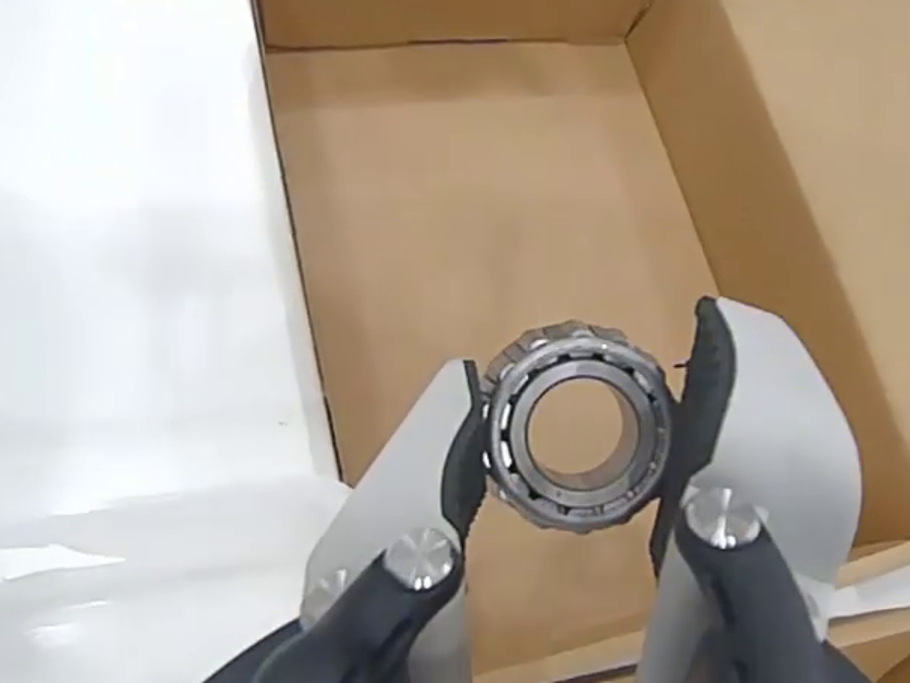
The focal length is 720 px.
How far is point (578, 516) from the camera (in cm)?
12.3
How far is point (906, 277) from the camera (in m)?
0.303
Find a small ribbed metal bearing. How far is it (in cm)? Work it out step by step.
Location: (552, 357)
Endpoints: (575, 322), (583, 531)
Span in the image = √((583 - 575)² + (531 - 322)²) = 209 px
Physical span ≈ 3.6 cm
Depth = focal length × physical span / span in the image = 720 × 3.6 / 209 = 12.4 cm
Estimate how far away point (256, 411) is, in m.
0.295
